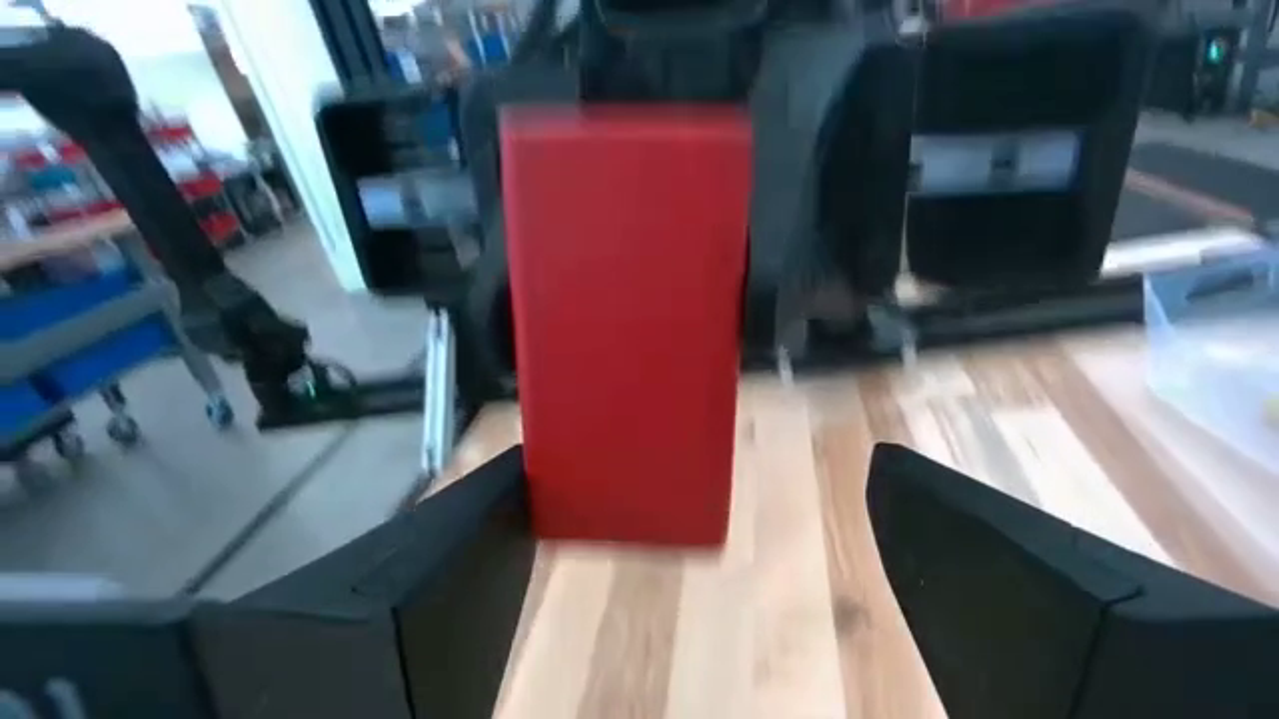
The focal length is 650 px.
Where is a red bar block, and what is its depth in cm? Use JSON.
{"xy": [624, 176], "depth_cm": 8.0}
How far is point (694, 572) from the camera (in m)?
0.407
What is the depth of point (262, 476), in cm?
240.3
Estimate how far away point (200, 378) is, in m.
2.895
